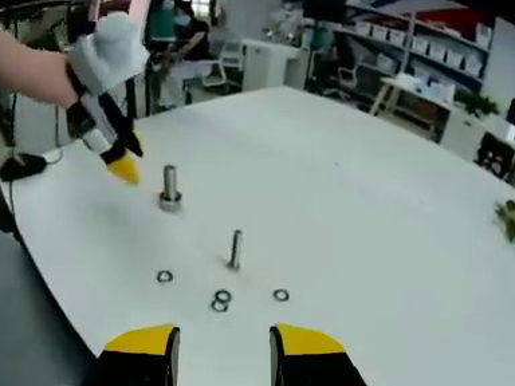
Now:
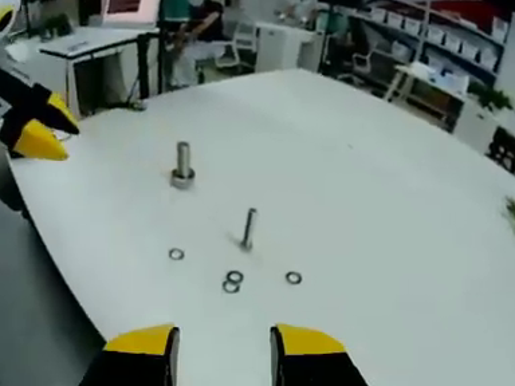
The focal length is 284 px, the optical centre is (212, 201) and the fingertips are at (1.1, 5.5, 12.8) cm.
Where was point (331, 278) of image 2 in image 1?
[320, 293]
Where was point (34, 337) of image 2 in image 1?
[28, 356]
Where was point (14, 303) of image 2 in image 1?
[8, 324]
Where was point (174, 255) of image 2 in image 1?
[162, 277]
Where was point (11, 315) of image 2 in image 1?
[5, 335]
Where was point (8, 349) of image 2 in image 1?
[3, 367]
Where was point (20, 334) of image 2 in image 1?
[15, 353]
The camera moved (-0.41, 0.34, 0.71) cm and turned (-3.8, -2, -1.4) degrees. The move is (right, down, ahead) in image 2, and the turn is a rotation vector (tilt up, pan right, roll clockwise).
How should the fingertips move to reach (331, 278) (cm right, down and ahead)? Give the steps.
In image 1: (320, 293)
Lens distortion: too large to triangulate
Estimated depth ≈ 30.5 cm
Right of the camera ≈ 14.1 cm
Down from the camera ≈ 9.0 cm
From the fingertips = (right, down, depth) - fingertips = (14.1, 9.0, 30.5) - (1.1, 5.5, 12.8) = (13.0, 3.5, 17.7) cm
If I closed now, would that point be between the fingertips? no
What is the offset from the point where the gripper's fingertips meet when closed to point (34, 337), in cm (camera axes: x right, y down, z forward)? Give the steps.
In image 1: (28, 356)
Lens distortion: too large to triangulate
Estimated depth ≈ 22.4 cm
Right of the camera ≈ -18.2 cm
Down from the camera ≈ 13.9 cm
From the fingertips = (right, down, depth) - fingertips = (-18.2, 13.9, 22.4) - (1.1, 5.5, 12.8) = (-19.3, 8.4, 9.6) cm
If I closed now, would that point be between the fingertips? no
